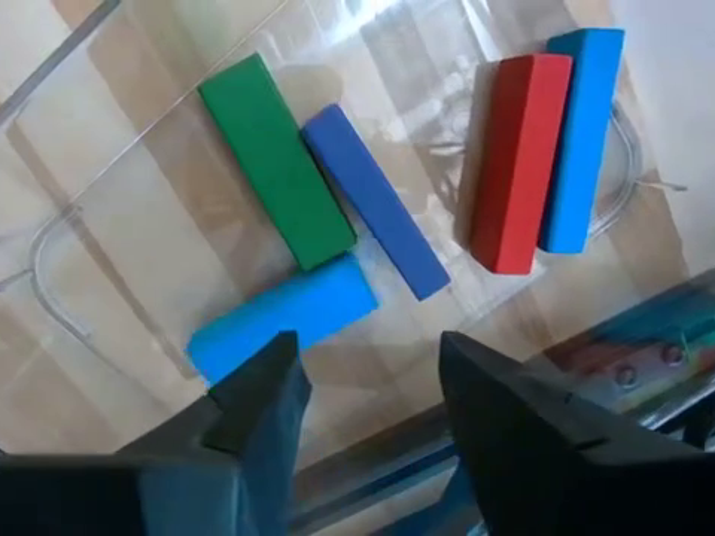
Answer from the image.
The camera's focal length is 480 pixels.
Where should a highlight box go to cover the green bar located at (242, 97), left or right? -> Left
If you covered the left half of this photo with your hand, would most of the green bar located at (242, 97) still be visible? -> No
